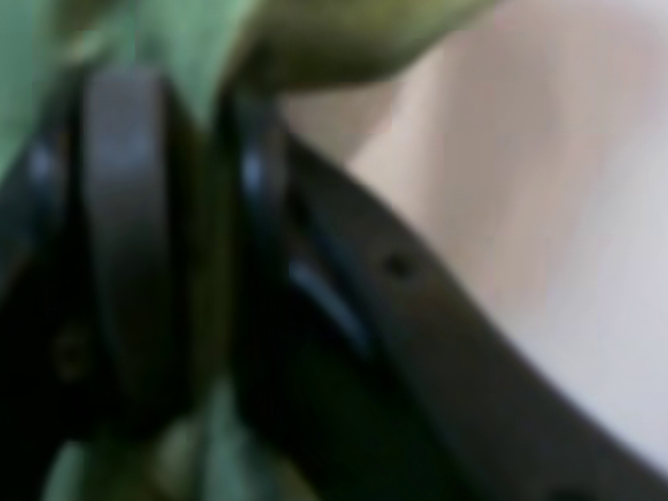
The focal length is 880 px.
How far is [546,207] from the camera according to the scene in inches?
7.09

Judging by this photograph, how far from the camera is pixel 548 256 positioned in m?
0.179

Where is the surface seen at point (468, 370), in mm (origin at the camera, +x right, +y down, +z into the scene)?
(10, 9, 74)

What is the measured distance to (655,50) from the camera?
0.620ft

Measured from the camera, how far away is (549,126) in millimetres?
182

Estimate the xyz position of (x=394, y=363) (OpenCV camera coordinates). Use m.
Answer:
(0.004, 0.009, 0.074)

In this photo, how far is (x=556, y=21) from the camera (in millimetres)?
184

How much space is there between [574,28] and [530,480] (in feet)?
0.460

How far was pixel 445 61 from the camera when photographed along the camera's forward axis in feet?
0.581

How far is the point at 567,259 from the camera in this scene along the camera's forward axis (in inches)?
7.10

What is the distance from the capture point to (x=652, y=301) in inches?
7.23

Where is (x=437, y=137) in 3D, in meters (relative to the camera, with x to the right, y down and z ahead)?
(0.019, -0.022, 0.175)

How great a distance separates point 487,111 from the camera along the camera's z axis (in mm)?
179
